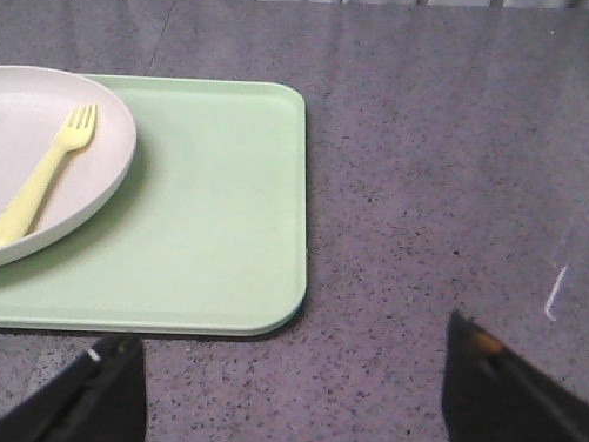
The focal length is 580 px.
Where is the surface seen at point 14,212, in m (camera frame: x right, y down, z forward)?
(-0.175, -0.006, 0.359)

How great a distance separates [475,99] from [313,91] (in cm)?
14.1

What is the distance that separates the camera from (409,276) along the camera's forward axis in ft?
1.14

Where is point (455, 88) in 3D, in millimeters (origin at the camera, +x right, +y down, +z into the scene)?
(144, -118, 523)

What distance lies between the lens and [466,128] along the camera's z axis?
47.3 centimetres

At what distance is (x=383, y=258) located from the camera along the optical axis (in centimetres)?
35.8

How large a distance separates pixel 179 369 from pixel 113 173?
165 millimetres

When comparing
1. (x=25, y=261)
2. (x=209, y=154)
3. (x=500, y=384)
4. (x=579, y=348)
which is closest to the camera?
(x=500, y=384)

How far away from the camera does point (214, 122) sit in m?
0.46

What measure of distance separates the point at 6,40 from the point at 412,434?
516 millimetres

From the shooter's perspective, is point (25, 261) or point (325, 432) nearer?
point (325, 432)

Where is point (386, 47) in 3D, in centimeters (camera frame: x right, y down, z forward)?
(9.1, -17.3, 57.9)

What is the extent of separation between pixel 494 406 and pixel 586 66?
562 mm

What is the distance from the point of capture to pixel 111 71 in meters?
0.52

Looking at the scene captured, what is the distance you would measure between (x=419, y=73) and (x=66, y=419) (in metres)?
0.51

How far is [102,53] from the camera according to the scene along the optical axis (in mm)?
546

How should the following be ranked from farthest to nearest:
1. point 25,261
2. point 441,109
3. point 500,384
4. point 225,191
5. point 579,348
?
point 441,109, point 225,191, point 25,261, point 579,348, point 500,384

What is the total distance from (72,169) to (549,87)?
16.32 inches

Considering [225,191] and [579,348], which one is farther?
[225,191]

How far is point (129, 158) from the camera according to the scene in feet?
1.22

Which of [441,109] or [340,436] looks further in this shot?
[441,109]

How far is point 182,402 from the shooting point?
0.915 feet

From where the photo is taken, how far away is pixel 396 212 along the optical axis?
39.1 cm
